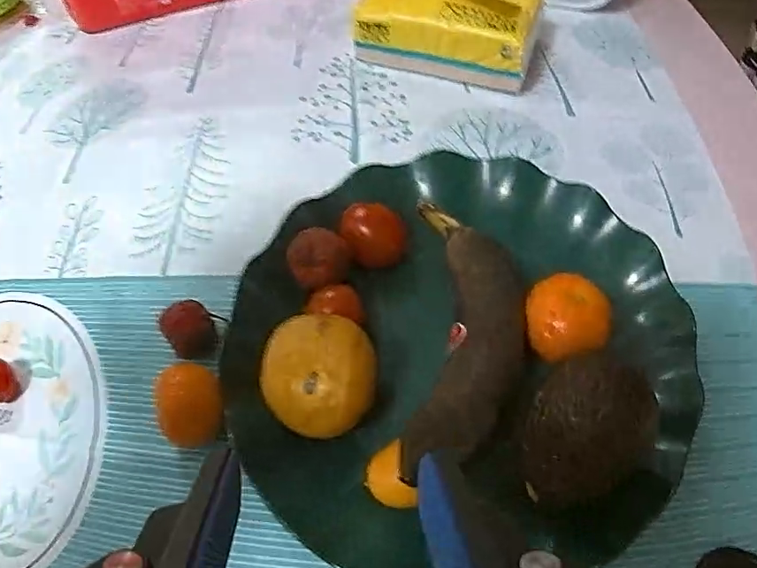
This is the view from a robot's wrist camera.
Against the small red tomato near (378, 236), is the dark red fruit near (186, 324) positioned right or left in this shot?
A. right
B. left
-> B
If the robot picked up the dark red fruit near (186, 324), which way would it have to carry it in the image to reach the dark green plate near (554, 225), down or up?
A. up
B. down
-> A
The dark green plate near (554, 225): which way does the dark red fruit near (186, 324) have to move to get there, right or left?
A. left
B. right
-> B
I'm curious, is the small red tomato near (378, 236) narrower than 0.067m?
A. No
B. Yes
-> B
